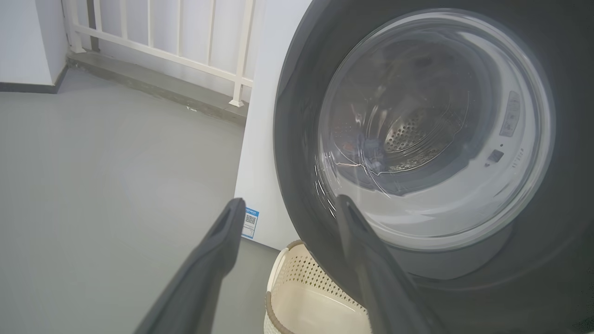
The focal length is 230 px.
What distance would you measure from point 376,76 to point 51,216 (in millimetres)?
861

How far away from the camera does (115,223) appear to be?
1.975 ft

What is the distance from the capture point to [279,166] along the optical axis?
0.48 metres

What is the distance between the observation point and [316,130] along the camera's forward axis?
45.6 cm

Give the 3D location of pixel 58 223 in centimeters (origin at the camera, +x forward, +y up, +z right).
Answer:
(55.3, -11.4, -62.4)

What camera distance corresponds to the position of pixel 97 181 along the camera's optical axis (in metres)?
0.71

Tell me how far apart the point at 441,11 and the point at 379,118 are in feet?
0.63

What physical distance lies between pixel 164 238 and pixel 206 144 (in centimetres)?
55.8

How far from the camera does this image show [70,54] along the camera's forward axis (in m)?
1.20

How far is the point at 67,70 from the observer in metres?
1.24

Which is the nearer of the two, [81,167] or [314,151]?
[314,151]

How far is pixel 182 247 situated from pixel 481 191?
0.73 m

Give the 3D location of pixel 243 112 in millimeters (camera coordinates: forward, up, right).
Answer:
(1257, 370, -304)

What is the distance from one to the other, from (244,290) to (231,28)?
3.903 feet

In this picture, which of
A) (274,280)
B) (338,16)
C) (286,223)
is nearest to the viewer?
(338,16)

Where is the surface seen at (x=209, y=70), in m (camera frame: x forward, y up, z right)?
(1.245, 0.608, -0.494)

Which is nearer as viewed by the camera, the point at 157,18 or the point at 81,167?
the point at 81,167

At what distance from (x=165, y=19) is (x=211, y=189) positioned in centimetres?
98.8

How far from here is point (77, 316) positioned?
0.41 meters

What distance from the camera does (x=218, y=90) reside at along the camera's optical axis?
1338 mm

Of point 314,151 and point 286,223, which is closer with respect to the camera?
point 314,151

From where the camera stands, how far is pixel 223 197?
31.47 inches

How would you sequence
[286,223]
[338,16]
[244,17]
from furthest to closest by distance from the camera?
[244,17], [286,223], [338,16]
